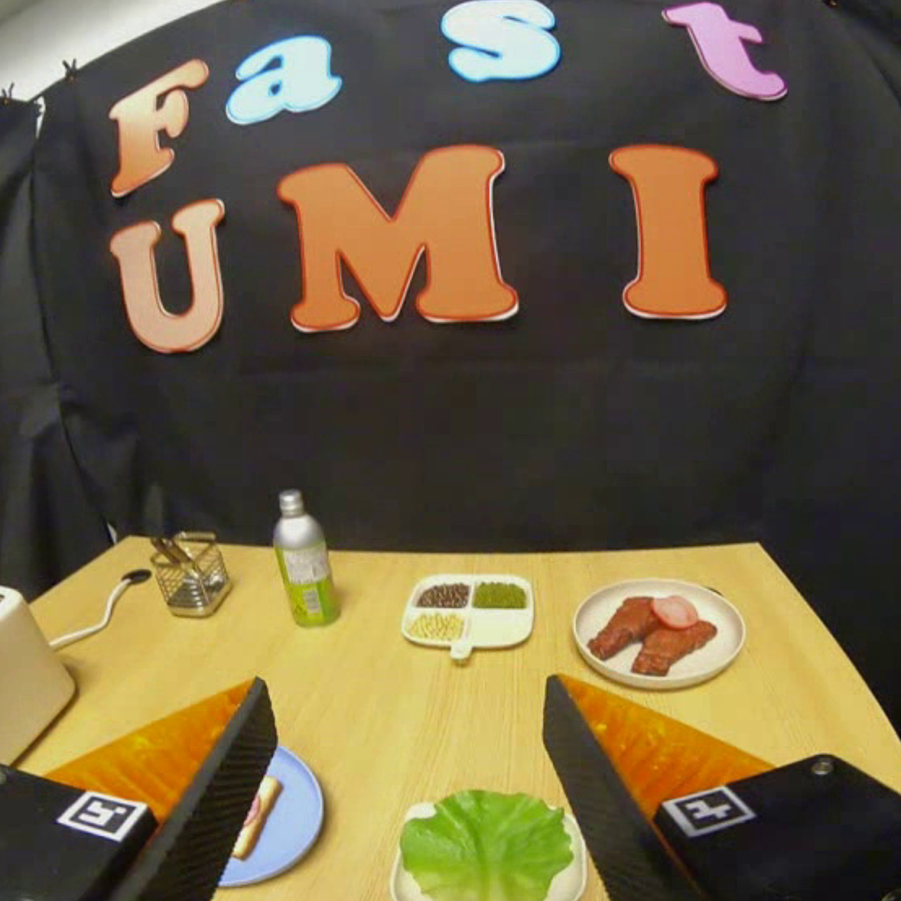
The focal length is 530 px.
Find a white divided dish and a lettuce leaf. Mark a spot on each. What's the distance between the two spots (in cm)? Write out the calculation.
White divided dish: pixel (496, 628), depth ≈ 59.1 cm
Lettuce leaf: pixel (474, 867), depth ≈ 27.1 cm
Gap across the image ≈ 12.2 cm
Depth gap = 59.1 - 27.1 = 32.0 cm
Straight-line distance = sqrt(gap across the image^2 + depth gap^2) = sqrt(12.2^2 + 32.0^2) = 34.2 cm
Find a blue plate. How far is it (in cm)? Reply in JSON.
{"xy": [301, 802], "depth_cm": 35.4}
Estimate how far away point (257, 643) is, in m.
0.624
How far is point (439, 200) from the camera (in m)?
0.712
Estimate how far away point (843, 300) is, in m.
0.591
